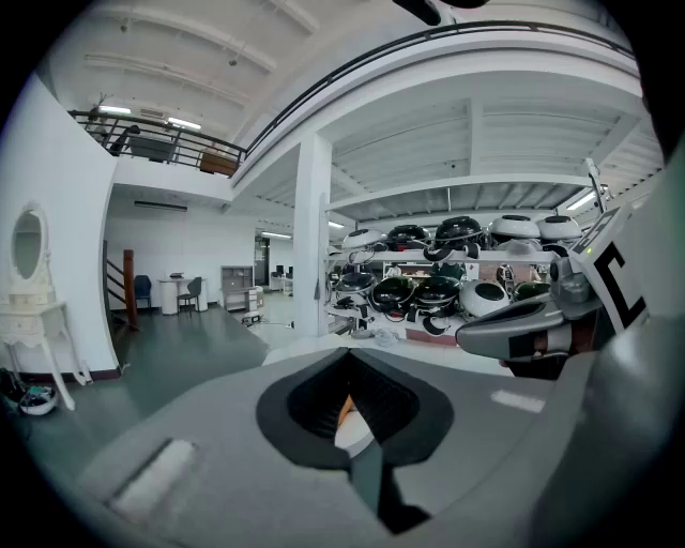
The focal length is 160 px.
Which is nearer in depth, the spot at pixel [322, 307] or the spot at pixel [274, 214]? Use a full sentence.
The spot at pixel [322, 307] and the spot at pixel [274, 214] differ in depth, and the closer of them is the spot at pixel [322, 307].

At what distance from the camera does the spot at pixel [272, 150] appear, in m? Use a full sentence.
The spot at pixel [272, 150] appears at a camera distance of 1.70 metres.

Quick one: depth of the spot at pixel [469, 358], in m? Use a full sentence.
From where the picture was taken, the spot at pixel [469, 358] is about 1.02 metres away.

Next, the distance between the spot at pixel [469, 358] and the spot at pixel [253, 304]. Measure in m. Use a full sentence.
The straight-line distance between the spot at pixel [469, 358] and the spot at pixel [253, 304] is 4.48 metres.

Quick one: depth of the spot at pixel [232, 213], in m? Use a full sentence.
The spot at pixel [232, 213] has a depth from the camera of 3.62 metres.

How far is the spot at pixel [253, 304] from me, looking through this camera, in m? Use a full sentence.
The estimated depth of the spot at pixel [253, 304] from the camera is 3.92 metres.

